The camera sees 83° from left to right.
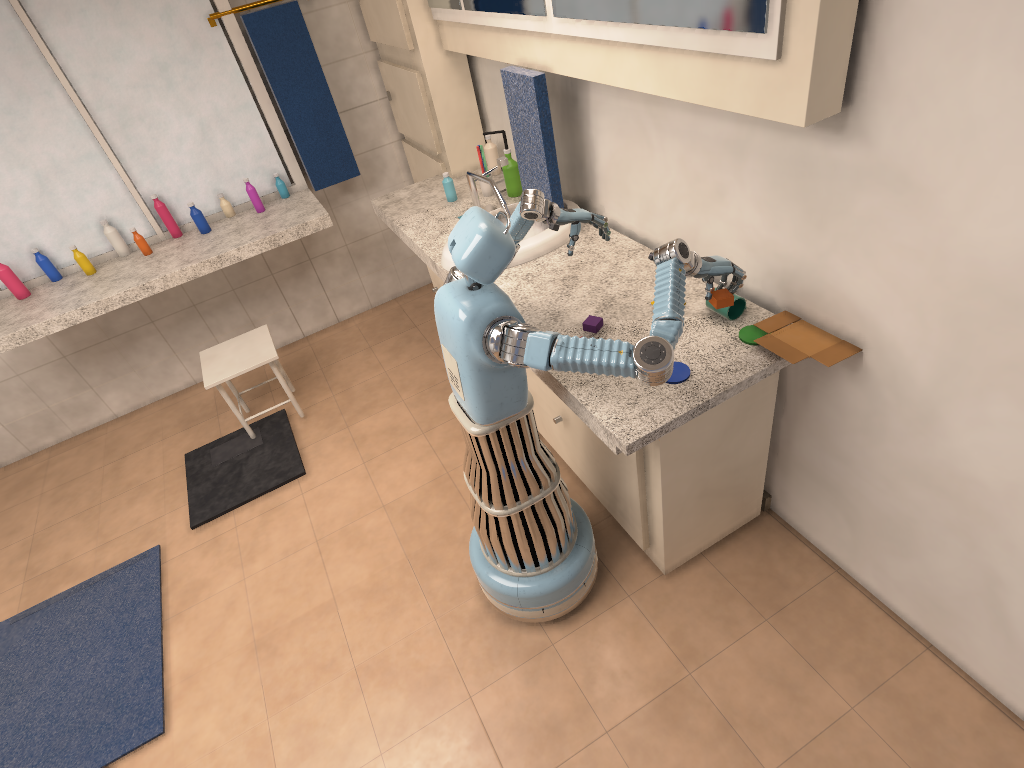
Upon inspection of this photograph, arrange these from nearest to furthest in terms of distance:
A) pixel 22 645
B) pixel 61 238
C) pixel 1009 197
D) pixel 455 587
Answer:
pixel 1009 197 → pixel 455 587 → pixel 22 645 → pixel 61 238

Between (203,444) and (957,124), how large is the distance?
352.1cm

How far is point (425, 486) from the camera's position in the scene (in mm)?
2738

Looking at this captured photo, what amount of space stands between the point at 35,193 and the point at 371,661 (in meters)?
2.782

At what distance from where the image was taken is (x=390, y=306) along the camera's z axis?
4089 mm

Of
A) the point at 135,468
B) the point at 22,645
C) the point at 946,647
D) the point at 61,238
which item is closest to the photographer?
the point at 946,647

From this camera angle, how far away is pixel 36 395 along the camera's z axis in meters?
3.402

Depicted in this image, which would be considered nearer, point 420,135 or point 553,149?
point 553,149

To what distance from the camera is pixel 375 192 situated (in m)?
3.716

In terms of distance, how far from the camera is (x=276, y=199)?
3365 millimetres

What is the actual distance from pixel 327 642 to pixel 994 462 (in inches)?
86.41

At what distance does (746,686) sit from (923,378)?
3.569 feet

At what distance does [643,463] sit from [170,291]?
3.038m

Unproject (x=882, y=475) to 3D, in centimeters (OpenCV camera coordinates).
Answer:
(108.5, 26.8, 169.5)

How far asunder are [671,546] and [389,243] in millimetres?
2792

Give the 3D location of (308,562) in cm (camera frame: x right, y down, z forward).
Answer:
(-89.1, 78.1, 253.3)

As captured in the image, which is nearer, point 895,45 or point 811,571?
point 895,45

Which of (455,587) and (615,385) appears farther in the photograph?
(455,587)

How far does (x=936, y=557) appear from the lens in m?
1.651

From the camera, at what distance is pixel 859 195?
53.95 inches

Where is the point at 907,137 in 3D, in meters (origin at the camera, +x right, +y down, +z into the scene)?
(0.831, -0.518, 1.216)

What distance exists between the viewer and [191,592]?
2532 mm

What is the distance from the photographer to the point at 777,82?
1.270 meters
